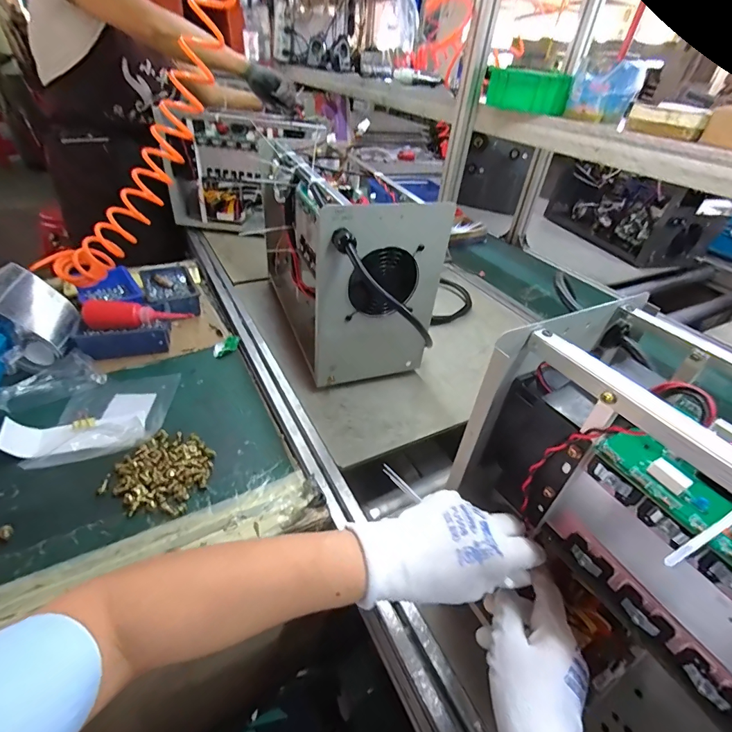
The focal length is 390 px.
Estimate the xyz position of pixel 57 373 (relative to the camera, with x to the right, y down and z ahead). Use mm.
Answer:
(-517, 12, 655)

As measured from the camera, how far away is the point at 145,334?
0.663 meters

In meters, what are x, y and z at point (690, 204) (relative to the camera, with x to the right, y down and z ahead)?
(1.000, -0.496, 1.204)

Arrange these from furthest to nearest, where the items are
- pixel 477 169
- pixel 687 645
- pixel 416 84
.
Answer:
pixel 477 169, pixel 416 84, pixel 687 645

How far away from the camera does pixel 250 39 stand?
6.034 feet

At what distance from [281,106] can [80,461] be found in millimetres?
1144

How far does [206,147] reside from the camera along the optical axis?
3.696ft

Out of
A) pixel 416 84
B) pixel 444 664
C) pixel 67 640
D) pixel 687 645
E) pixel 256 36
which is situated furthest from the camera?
pixel 256 36

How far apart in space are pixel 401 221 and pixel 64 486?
0.553 meters

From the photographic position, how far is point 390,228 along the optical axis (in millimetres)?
542

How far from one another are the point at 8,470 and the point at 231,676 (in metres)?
0.468

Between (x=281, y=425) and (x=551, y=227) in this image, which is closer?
(x=281, y=425)

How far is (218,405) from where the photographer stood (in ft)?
1.988

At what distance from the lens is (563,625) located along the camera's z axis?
1.003 feet

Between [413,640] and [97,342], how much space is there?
0.637m

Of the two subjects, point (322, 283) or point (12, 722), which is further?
point (322, 283)

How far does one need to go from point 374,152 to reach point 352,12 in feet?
2.232

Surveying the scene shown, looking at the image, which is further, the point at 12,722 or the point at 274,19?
the point at 274,19

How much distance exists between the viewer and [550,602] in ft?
1.057

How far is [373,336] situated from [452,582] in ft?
1.824

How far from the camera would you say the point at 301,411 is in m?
0.640

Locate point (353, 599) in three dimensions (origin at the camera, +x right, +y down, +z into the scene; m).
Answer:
(-0.010, 0.174, 0.291)

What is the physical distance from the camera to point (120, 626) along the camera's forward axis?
256 mm
